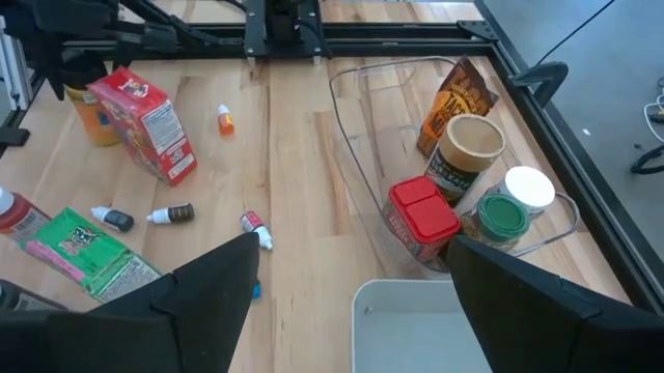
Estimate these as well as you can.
Turn this photo 90° to the right: does the short orange jar @ (91, 122) end up below or above the orange packet @ (457, 98)?
=> above
In standard image pixel coordinates, would the check x(the orange packet @ (457, 98)) > x(the short orange jar @ (91, 122)) pass?
=> yes
